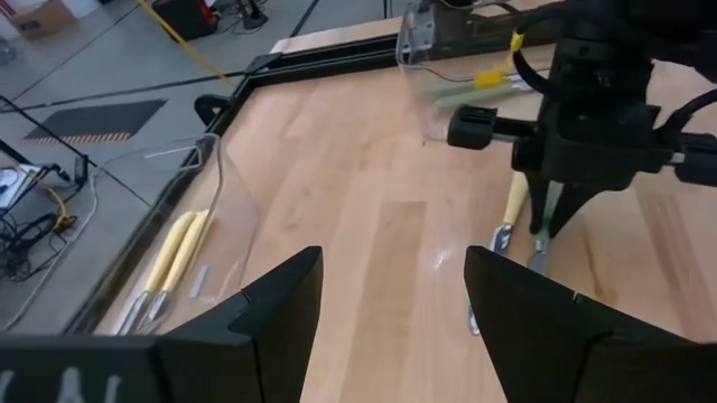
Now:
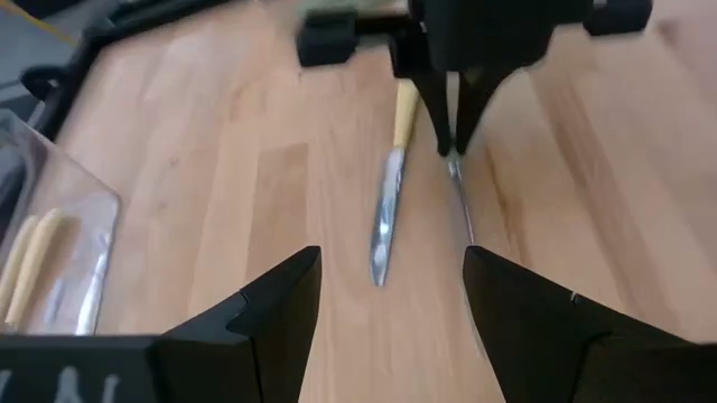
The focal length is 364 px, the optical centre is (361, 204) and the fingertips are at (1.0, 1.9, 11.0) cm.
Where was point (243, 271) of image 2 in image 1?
[359, 295]
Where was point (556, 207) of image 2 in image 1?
[646, 302]
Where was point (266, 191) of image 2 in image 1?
[385, 233]
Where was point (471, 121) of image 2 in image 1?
[566, 215]
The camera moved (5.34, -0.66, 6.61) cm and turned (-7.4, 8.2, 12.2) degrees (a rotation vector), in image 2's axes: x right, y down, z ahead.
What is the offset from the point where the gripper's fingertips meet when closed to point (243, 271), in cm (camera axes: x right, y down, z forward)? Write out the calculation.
Same point in image 1: (359, 295)
Lens distortion: small
Corrected for the turn = (359, 295) rotated by (7.4, -8.2, -12.2) degrees = (322, 251)
Disparity in x = 322 - 243 = 79 px
Pixels from centre = 322 - 361 = -39 px
Depth = (focal length × move right - pixels from centre × move ahead) / disparity = (364 × 5.34 - (-39) × 6.61) / 79 = (1943.76 - (-257.79)) / 79 = 2201.55 / 79 = 27.9 cm
Right of the camera = (x - centre x) × depth / focal length = (243 - 361) × 27.9 / 364 = -9.0 cm
Down from the camera = (y - centre y) × depth / focal length = (271 - 204) × 27.9 / 364 = 5.1 cm
From the fingertips = (right, down, depth) - fingertips = (-9.0, 5.1, 27.9) - (1.0, 1.9, 11.0) = (-10.0, 3.2, 16.9) cm
If I closed now, would that point be between the fingertips? no
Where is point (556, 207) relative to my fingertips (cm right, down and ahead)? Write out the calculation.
Same point in image 1: (646, 302)
Lens distortion: small, but the point shifts too little to triangulate reliably
Depth by eye ≈ 22.7 cm
Right of the camera = (x - centre x) × depth / focal length = (556 - 361) × 22.7 / 364 = 12.2 cm
Down from the camera = (y - centre y) × depth / focal length = (207 - 204) × 22.7 / 364 = 0.2 cm
From the fingertips = (right, down, depth) - fingertips = (12.2, 0.2, 22.7) - (1.0, 1.9, 11.0) = (11.2, -1.7, 11.7) cm
If I closed now, would that point be between the fingertips? no
